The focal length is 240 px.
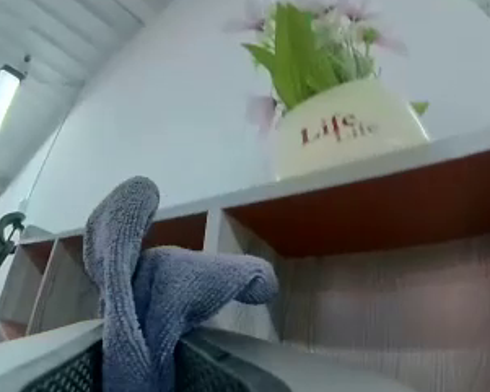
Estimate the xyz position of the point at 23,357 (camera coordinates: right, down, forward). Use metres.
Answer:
(-0.057, 0.048, 0.042)

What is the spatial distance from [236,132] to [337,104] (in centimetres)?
24.3

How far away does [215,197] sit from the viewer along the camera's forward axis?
18.2cm

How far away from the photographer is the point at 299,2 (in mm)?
159

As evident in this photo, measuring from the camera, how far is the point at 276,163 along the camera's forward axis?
0.198 m

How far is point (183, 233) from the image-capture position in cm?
22.5

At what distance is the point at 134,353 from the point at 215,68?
582 mm

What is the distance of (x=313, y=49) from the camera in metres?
0.186

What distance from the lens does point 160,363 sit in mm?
72

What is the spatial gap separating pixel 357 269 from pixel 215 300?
0.201 m

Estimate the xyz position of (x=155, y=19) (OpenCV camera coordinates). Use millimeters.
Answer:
(-448, -1087, 1246)

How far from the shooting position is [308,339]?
23.0 cm

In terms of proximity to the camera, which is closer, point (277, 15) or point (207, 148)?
point (277, 15)

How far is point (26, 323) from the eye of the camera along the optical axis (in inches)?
15.97

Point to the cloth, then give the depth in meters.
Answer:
[150, 298], 0.075 meters

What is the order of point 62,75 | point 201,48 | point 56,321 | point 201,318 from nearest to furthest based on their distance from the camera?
point 201,318
point 56,321
point 201,48
point 62,75

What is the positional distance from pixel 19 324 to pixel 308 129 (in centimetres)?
69.8

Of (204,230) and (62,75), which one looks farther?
(62,75)
